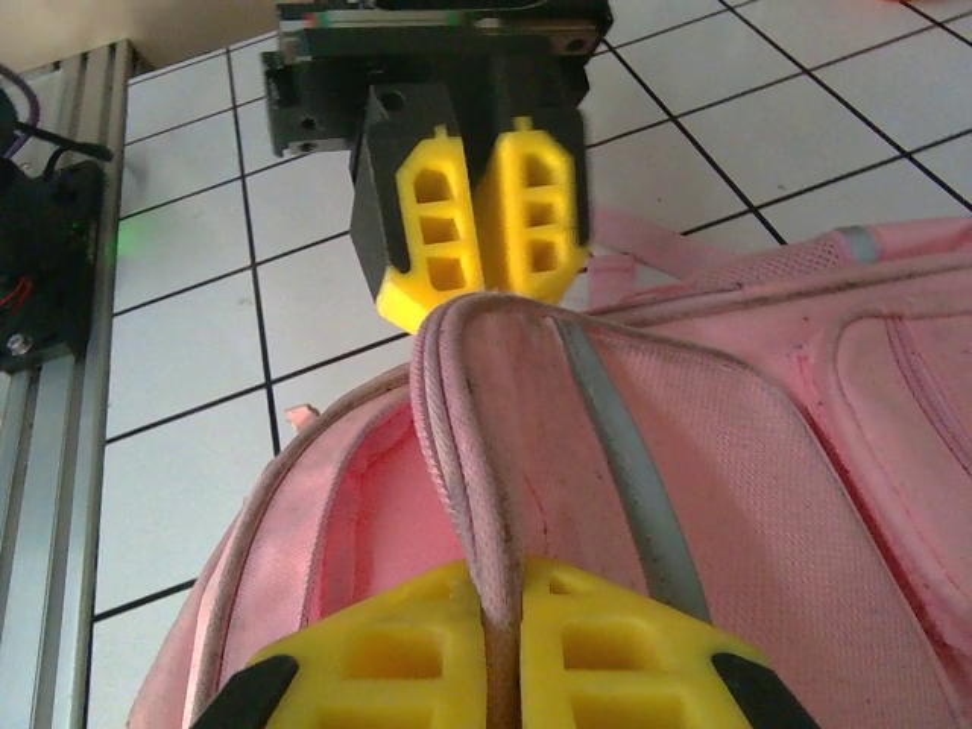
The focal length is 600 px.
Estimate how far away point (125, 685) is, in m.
0.264
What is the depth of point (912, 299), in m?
0.223
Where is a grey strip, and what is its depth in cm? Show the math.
Pixel: (861, 243)
Opposite edges: (851, 226), (872, 262)
Span in the image = √((872 − 851)² + (262 − 226)²) = 42 px
Physical span ≈ 1.8 cm
Distance from the camera = focal length × physical span ÷ span in the image = 600 × 1.8 ÷ 42 = 25.7 cm
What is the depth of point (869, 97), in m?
0.387
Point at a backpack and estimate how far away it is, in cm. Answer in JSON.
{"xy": [781, 391], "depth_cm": 19.4}
